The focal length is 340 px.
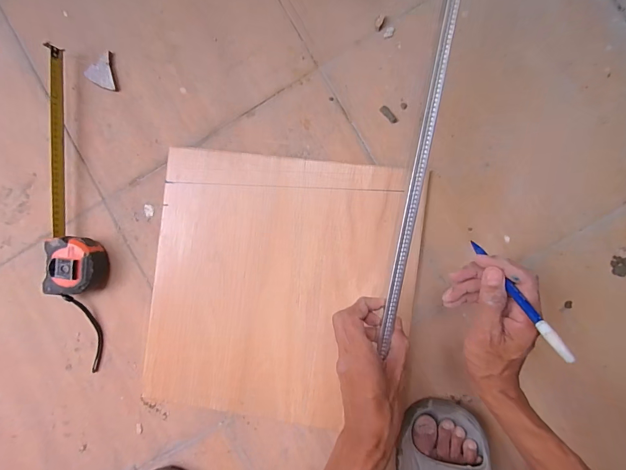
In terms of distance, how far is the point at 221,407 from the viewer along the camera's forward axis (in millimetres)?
521

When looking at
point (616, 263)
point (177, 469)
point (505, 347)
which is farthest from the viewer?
point (177, 469)

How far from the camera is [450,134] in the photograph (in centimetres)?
49.0

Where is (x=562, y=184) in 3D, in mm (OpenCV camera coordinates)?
(350, -71, 472)

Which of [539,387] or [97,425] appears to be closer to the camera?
[539,387]

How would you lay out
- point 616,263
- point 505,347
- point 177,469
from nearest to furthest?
point 505,347 < point 616,263 < point 177,469

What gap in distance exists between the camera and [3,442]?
0.560 metres

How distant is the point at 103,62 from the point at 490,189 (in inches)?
24.53

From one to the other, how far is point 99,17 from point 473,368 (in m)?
0.733

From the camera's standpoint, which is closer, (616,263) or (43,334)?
(616,263)

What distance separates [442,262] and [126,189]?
50.1 centimetres

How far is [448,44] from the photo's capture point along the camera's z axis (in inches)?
14.03

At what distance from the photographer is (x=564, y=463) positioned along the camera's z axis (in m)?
0.319

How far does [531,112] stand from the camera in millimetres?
479

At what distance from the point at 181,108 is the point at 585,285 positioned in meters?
0.653

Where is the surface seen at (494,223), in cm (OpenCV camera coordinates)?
(26.2, -1.6, 48.6)

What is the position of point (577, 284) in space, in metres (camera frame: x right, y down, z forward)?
(0.375, 0.071, 0.477)

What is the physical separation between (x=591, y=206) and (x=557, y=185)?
5.6 centimetres

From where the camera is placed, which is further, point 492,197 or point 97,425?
point 97,425

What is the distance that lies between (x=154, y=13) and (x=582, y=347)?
2.649 ft

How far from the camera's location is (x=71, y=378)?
551 millimetres

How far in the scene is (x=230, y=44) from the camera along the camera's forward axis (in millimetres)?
516

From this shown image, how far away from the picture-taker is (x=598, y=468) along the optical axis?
0.468m
